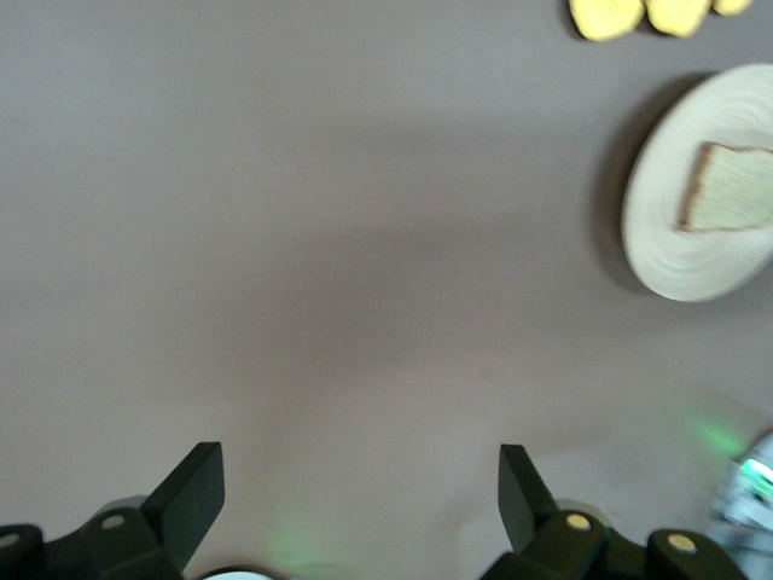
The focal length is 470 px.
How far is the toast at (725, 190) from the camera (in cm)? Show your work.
Actual size: about 11.3 cm
Endpoints: (725, 146), (725, 230)
Size in the image = 230 - 146 = 84 px
Depth = focal length * actual size / size in the image = 470 * 11.3 / 84 = 63.2 cm
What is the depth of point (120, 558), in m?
0.089
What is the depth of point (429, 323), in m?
0.594
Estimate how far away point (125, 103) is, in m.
0.416
